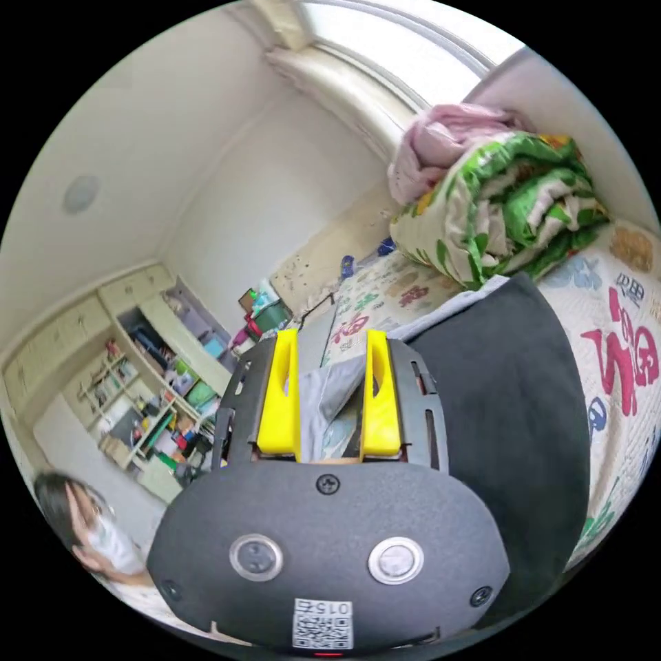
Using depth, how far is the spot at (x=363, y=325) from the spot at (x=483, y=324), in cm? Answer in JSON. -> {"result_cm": 80}
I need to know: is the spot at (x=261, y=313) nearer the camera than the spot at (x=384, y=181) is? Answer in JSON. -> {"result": false}
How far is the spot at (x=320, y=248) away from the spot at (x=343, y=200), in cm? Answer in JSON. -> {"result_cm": 83}
